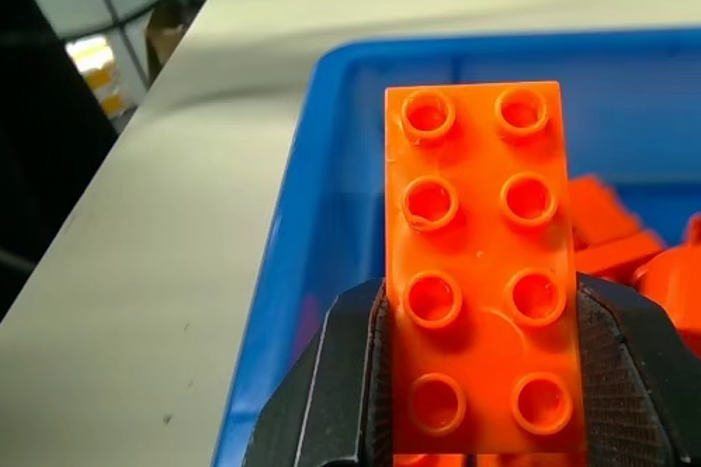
the long orange brick near x=479, y=267 width:
3.0 centimeters.
the long orange brick near x=479, y=267 major axis length:
6.1 centimeters.
the long orange brick near x=479, y=267 z distance from camera:
8.9 centimeters.
